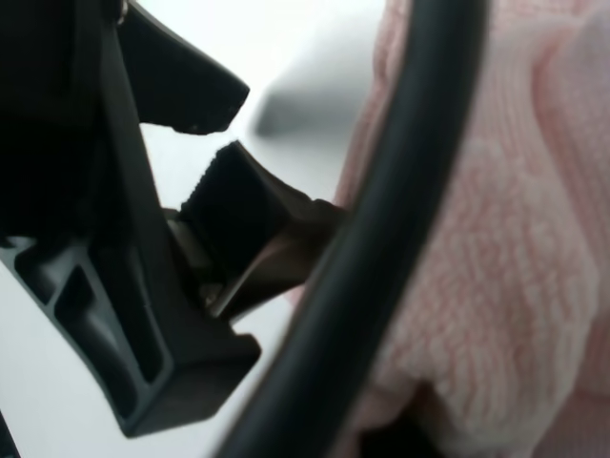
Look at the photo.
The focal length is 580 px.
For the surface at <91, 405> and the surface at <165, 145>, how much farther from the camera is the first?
About 3.2 inches.

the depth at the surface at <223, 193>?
4.6 inches.

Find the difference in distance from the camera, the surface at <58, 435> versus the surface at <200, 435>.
About 5.5 inches further away.

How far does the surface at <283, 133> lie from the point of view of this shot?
Approximately 8.0 inches.

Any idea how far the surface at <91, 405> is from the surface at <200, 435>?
~4.8 inches

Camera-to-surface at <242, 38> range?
Close to 8.6 inches.

